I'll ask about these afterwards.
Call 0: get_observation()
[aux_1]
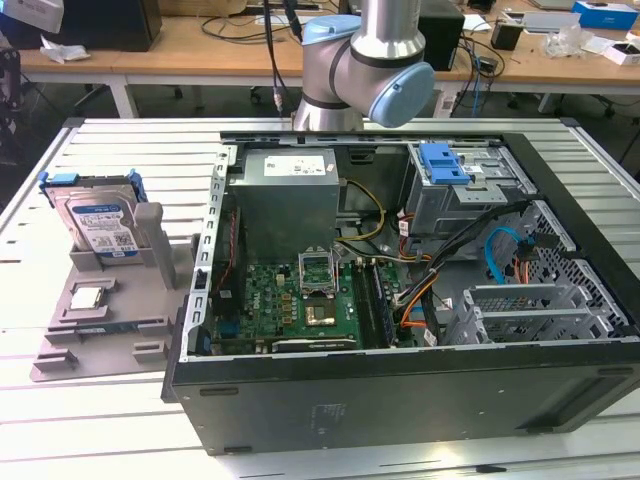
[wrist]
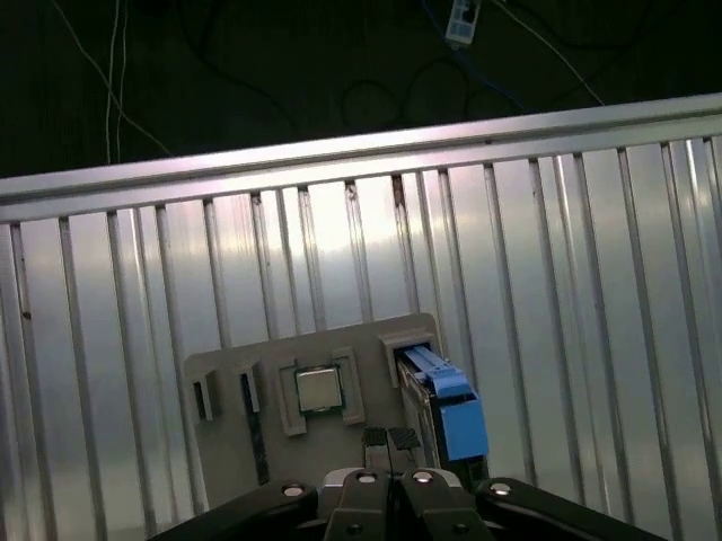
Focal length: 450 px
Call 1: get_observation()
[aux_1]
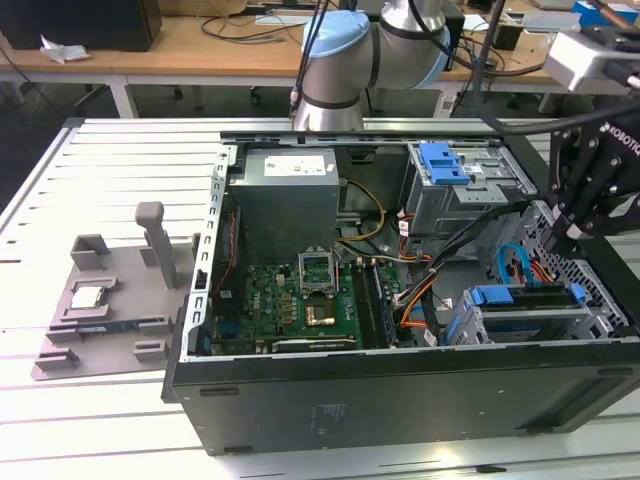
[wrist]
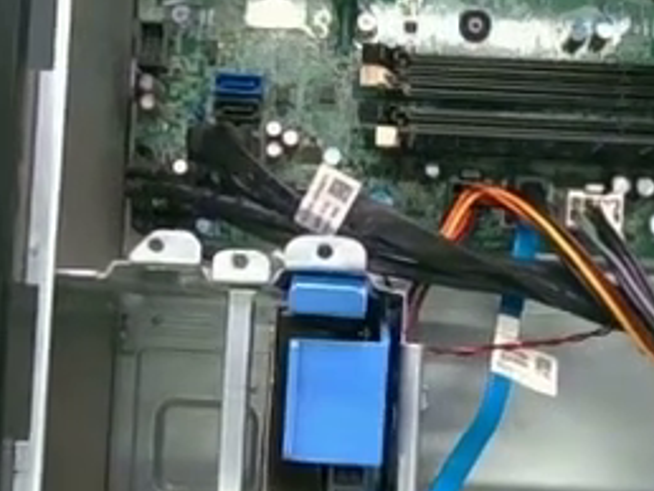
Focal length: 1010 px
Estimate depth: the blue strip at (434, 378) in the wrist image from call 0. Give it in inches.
The depth of the blue strip at (434, 378) in the wrist image from call 0 is 8.8 inches.
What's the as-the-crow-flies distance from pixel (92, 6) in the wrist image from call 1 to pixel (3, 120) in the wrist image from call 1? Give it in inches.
The actual distance between pixel (92, 6) in the wrist image from call 1 and pixel (3, 120) in the wrist image from call 1 is close to 4.3 inches.
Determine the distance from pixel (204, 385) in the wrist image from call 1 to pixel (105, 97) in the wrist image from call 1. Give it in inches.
Pixel (105, 97) in the wrist image from call 1 lies at a distance from pixel (204, 385) in the wrist image from call 1 of about 4.4 inches.
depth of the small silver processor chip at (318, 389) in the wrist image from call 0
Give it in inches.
In camera coordinates, the small silver processor chip at (318, 389) in the wrist image from call 0 has a depth of 13.9 inches.
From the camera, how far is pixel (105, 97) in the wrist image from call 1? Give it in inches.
The distance from the camera to pixel (105, 97) in the wrist image from call 1 is 12.6 inches.
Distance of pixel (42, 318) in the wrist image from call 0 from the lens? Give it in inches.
The estimated depth of pixel (42, 318) in the wrist image from call 0 from the camera is 14.4 inches.
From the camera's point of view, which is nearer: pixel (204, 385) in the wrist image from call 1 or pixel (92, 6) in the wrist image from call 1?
Depth-wise, of pixel (204, 385) in the wrist image from call 1 and pixel (92, 6) in the wrist image from call 1, the nearer is pixel (92, 6) in the wrist image from call 1.
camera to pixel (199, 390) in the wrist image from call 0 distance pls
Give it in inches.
Relative to the camera, pixel (199, 390) in the wrist image from call 0 sits at a depth of 13.6 inches.
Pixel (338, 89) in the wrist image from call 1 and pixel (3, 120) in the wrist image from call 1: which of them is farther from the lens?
Looking at pixel (338, 89) in the wrist image from call 1 and pixel (3, 120) in the wrist image from call 1, the one further back is pixel (338, 89) in the wrist image from call 1.
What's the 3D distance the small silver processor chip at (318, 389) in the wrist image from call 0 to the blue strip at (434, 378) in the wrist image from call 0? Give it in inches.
The small silver processor chip at (318, 389) in the wrist image from call 0 and the blue strip at (434, 378) in the wrist image from call 0 are 6.0 inches apart.
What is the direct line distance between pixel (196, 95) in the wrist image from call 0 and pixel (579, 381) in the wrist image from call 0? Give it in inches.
Measured in 3D, the distance from pixel (196, 95) in the wrist image from call 0 to pixel (579, 381) in the wrist image from call 0 is 46.9 inches.
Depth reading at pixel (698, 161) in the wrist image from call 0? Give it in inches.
The range from the camera to pixel (698, 161) in the wrist image from call 0 is 15.4 inches.
